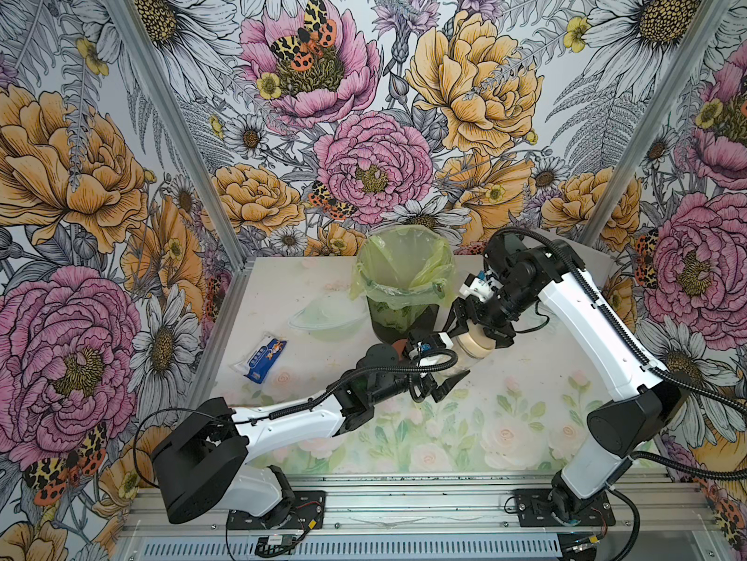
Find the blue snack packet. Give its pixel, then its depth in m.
(258, 363), 0.948 m
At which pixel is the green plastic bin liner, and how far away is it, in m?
(399, 266), 0.934 m
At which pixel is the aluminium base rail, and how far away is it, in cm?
(368, 517), 74.4 cm
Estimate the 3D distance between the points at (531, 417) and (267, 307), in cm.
81.5
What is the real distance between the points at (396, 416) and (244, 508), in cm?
40.1
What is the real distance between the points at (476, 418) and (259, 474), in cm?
51.8
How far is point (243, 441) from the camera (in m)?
0.447
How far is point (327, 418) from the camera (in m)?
0.560
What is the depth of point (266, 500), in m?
0.611
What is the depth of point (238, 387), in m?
0.935
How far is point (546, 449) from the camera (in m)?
0.841
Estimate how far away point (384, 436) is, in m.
0.856
